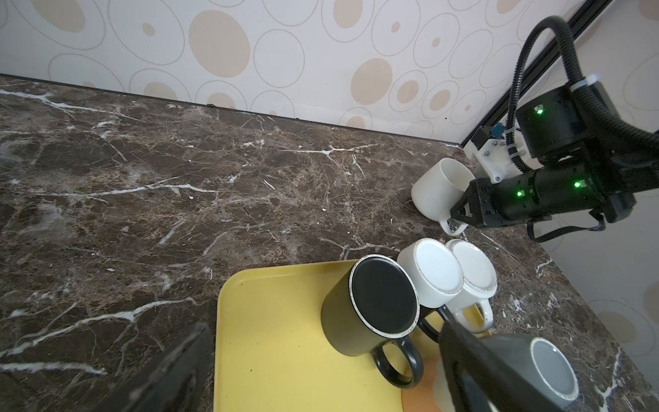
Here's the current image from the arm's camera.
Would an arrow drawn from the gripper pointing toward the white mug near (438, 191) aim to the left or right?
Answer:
right
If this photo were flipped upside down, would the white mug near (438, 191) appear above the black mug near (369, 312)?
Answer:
no
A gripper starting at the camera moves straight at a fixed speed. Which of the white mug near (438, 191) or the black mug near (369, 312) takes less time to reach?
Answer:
the black mug
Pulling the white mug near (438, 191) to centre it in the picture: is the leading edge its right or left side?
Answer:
left
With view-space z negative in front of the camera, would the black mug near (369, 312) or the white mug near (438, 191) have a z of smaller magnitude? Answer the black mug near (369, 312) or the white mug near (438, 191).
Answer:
the black mug
